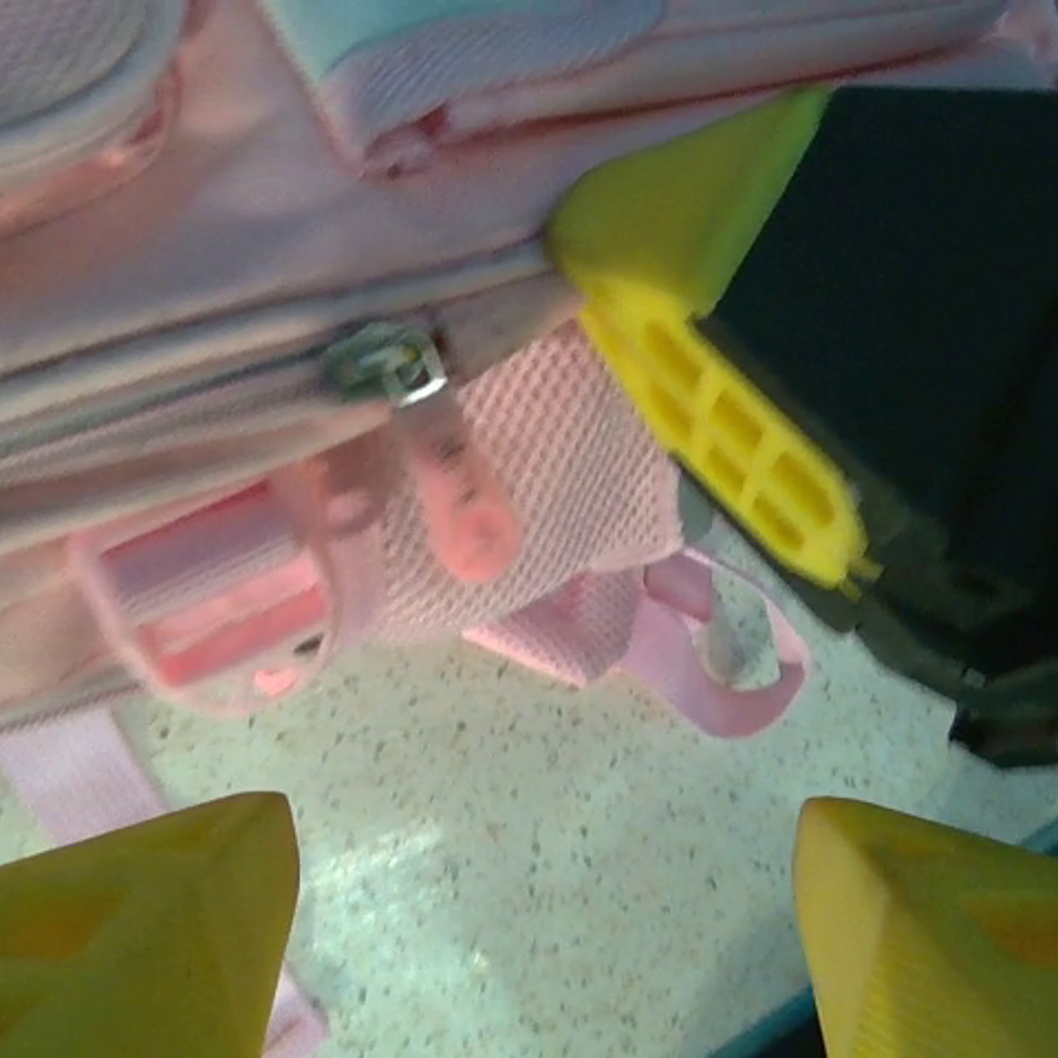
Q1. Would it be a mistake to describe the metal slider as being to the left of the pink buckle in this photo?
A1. Yes

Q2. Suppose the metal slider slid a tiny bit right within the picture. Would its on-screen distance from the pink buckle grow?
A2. Yes

